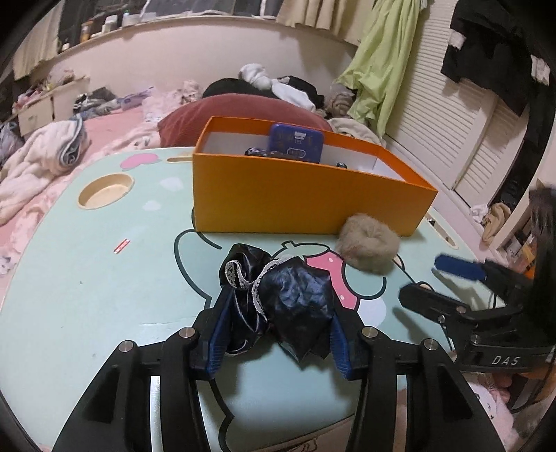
How far away does the point at (120,113) sit from the point where this was shot? -> Its depth is about 80.8 cm.
Find the real distance, not the image one, between the point at (120,113) and the point at (444,265). -> roughly 142.7 cm
quick check: the point at (187,302) or the point at (345,243) closer to cam? -> The point at (187,302), it seems.
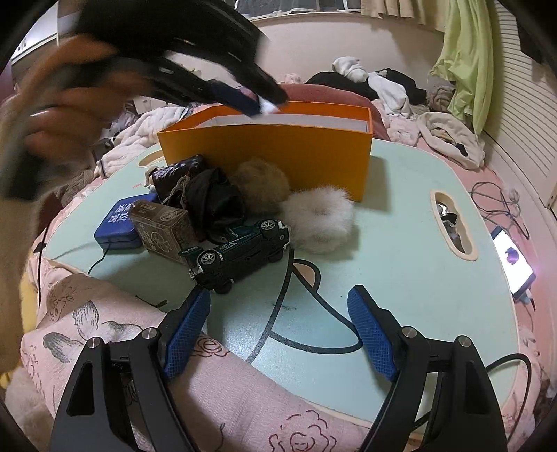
How far away does the point at (415,125) sit from the point where this was shot? -> Its depth is about 65.6 cm.
Find the real distance, not the image one, between the point at (252,137) and the point at (415,125). -> roughly 83.7 cm
quick check: the point at (252,137) or the point at (216,94) closer to cam? -> The point at (216,94), it seems.
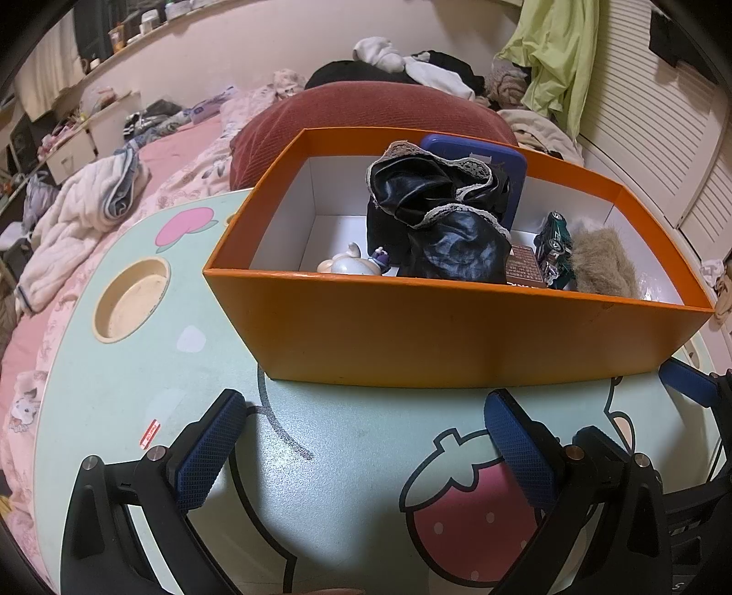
How far away does the point at (562,127) sit from the point where this was shot? -> Its depth is about 58.5 cm.
Find the real distance, not the image one, between the point at (532,195) and the point at (562,127). -> roughly 83.3 cm
quick check: the point at (163,163) or the point at (546,198) closer to cam? -> The point at (546,198), it seems.
